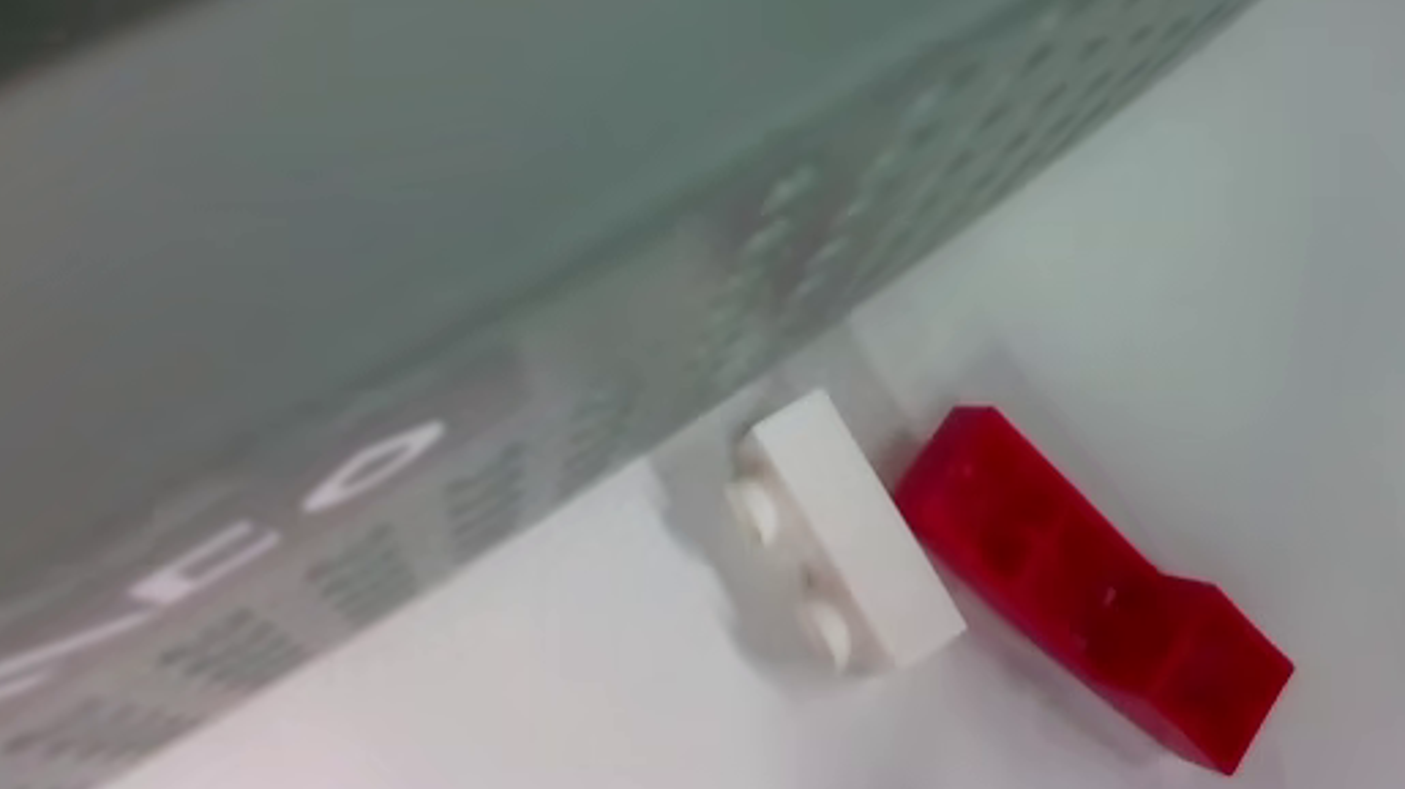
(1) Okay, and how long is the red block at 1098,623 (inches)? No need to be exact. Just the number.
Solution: 2
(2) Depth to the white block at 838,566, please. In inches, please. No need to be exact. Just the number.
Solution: 7
